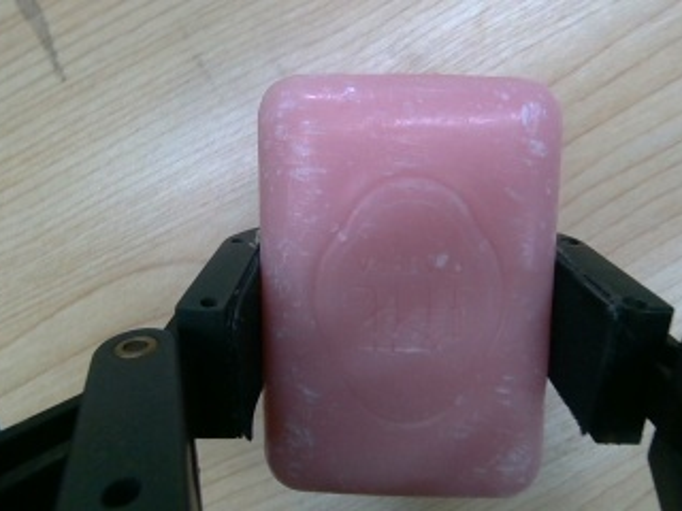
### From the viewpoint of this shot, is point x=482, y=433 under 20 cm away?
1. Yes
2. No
1.

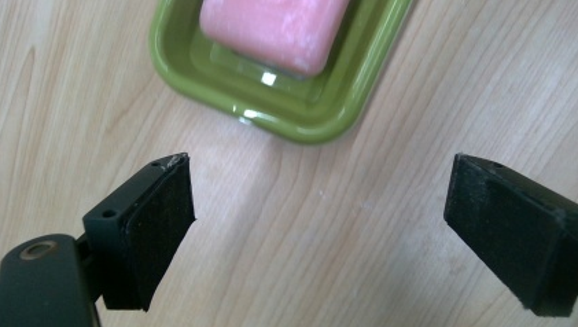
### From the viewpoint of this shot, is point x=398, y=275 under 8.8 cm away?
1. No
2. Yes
1.

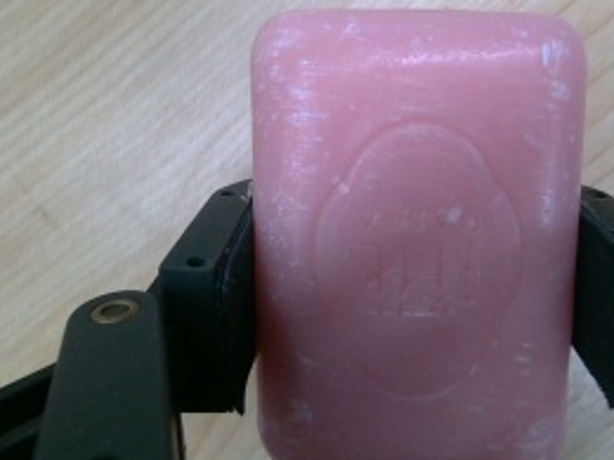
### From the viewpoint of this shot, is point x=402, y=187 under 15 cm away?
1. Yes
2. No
1.

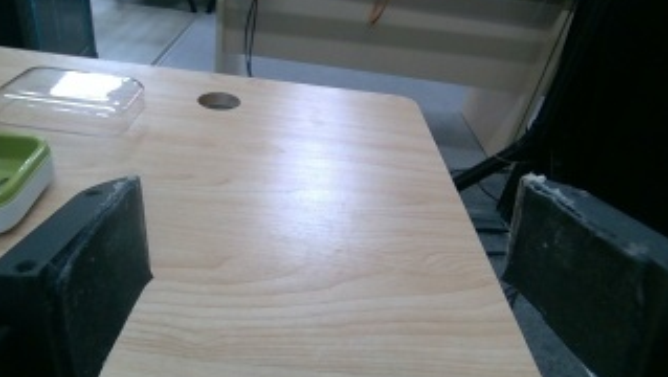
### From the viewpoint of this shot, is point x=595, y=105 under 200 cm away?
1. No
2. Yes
2.

